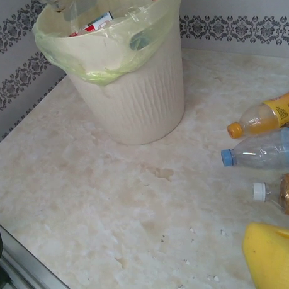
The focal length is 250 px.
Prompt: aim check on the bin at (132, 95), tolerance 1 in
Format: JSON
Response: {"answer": false}

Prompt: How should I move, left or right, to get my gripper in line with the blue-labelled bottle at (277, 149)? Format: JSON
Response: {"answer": "right"}

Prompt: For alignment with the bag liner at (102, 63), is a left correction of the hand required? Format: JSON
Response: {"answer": true}

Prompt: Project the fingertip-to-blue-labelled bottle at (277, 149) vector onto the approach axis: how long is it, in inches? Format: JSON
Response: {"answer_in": 11.9}

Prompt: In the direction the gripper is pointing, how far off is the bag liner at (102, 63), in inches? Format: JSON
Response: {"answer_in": 13.4}

